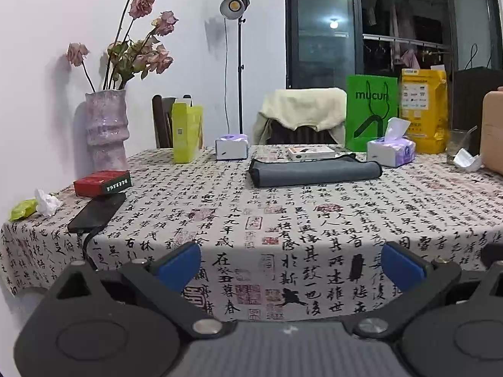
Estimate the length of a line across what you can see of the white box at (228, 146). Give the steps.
Real size ≈ 10.3 cm
Edges: (215, 147), (248, 146)
Size in pixels = sqrt((248 - 215)^2 + (147 - 146)^2) = 33 px
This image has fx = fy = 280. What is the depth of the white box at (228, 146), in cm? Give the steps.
Distance = focal length * real size / size in pixels = 280 * 10.3 / 33 = 87.4 cm
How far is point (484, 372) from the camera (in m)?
0.04
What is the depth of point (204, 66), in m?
1.89
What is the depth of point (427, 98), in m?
0.92
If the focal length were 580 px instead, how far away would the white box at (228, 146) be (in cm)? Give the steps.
Distance = focal length * real size / size in pixels = 580 * 10.3 / 33 = 181.0 cm
